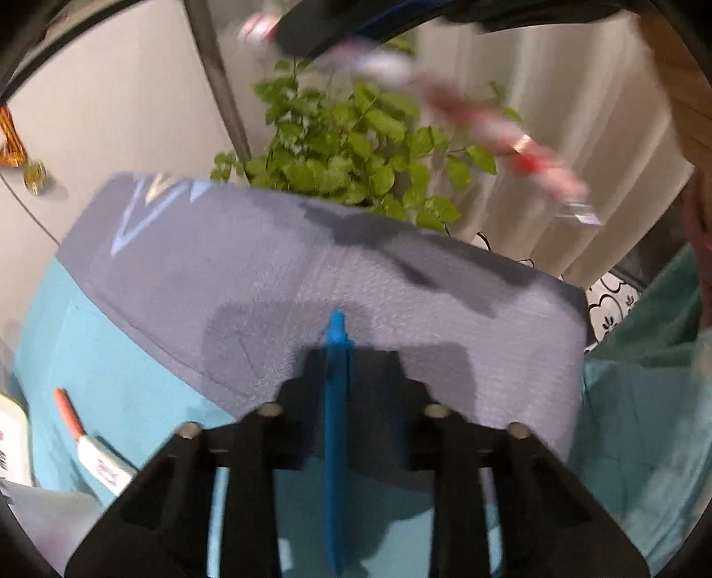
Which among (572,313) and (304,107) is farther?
(304,107)

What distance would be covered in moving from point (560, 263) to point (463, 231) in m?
0.310

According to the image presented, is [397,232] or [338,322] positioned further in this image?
[397,232]

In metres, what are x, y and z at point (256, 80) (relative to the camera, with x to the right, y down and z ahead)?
(-0.277, -0.576, 0.548)

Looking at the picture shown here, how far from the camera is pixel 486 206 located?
0.638 metres

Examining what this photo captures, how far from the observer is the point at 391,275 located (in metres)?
0.151

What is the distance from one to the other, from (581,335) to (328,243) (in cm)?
16.9

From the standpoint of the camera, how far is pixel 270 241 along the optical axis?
0.169 m

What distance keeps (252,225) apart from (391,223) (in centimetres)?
9.6

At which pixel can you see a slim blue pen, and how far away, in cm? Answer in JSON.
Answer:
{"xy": [336, 427], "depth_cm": 10.3}

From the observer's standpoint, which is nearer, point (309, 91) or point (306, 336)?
point (306, 336)

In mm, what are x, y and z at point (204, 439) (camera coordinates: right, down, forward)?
(-45, 44, 62)

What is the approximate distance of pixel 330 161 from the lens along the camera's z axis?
0.423 metres

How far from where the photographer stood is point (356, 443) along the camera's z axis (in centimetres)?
11.1

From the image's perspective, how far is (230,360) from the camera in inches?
5.26

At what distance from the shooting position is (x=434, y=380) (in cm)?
12.2

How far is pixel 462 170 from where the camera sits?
0.421 m

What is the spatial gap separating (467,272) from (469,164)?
1.612 ft
